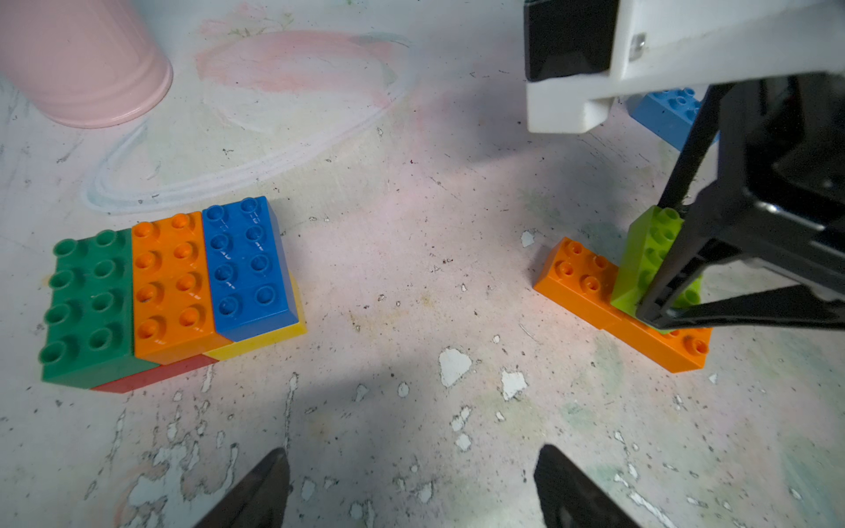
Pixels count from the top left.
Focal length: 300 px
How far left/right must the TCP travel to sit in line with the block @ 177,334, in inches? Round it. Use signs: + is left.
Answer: 4
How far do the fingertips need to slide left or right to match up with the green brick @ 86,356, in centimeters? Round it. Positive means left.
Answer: 13
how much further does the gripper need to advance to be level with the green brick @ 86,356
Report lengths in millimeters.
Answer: 34
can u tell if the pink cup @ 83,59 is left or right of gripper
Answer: left
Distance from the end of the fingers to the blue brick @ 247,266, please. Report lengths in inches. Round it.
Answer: 4
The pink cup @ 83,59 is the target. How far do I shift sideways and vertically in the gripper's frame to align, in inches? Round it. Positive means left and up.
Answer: (8, 5)
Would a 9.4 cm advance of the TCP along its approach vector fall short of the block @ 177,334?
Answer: no
